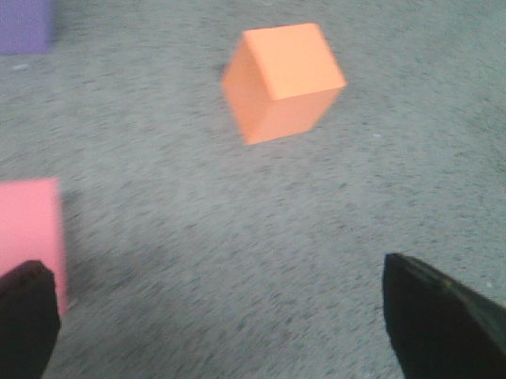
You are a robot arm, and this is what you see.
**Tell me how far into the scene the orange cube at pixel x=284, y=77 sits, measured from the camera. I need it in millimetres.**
around 312 millimetres

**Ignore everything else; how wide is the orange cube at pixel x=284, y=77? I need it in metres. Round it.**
around 0.08 metres

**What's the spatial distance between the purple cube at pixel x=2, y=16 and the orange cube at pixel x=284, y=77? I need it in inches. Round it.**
around 7 inches

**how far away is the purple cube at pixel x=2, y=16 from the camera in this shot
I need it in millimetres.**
around 302 millimetres

